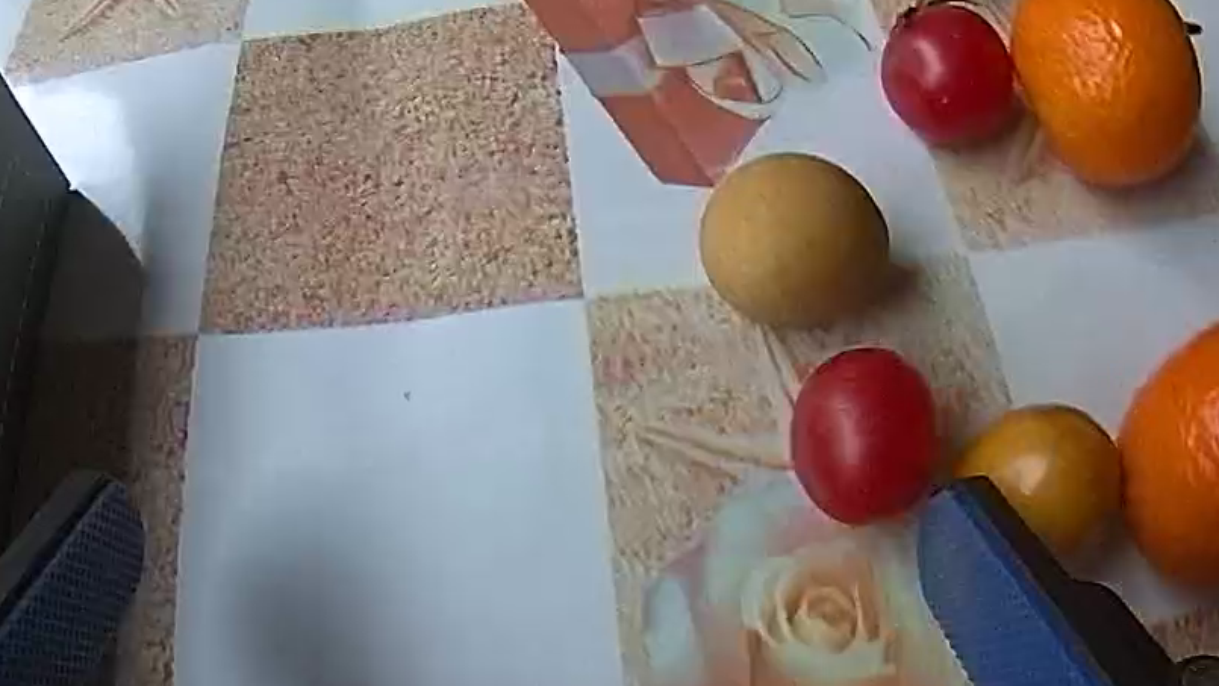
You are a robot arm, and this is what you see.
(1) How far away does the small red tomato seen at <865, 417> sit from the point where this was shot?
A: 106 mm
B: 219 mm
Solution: A
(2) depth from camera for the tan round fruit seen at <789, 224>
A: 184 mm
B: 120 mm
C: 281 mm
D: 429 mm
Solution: B
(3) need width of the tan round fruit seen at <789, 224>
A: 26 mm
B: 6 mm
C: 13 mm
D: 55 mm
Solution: A
